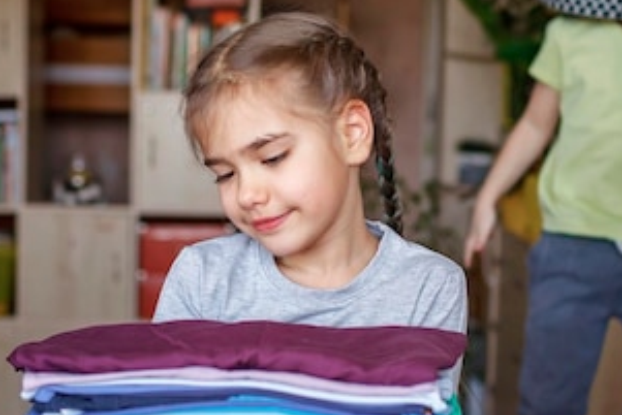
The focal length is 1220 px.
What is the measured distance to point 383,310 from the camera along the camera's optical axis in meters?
1.36

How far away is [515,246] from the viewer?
401 cm

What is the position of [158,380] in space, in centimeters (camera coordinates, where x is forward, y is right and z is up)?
(91, -12, -13)

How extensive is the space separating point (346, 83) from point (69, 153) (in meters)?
3.81

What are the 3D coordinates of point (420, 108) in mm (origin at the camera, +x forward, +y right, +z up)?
(5496, 491, 444)

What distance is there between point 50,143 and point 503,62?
1.86 meters

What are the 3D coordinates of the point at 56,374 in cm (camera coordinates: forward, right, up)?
(93, -20, -13)

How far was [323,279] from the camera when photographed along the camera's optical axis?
4.58ft

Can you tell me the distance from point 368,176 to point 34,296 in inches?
52.8

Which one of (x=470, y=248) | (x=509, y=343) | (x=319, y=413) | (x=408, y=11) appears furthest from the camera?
(x=408, y=11)

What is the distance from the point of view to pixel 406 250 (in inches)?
56.0

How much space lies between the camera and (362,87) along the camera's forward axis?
1.36m

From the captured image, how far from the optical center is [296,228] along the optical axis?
126 cm

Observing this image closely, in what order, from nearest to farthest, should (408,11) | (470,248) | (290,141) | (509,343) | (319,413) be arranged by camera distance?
(319,413), (290,141), (470,248), (509,343), (408,11)

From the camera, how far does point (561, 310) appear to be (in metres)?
2.40

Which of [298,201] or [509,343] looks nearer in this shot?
[298,201]

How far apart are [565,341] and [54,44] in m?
2.94

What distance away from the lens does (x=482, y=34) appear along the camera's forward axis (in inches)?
185

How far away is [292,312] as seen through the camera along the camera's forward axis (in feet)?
4.44

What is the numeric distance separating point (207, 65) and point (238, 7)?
320 centimetres

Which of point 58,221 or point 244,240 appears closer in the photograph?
point 244,240

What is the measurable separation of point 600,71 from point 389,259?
1107 millimetres

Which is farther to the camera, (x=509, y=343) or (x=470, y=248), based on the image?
(x=509, y=343)
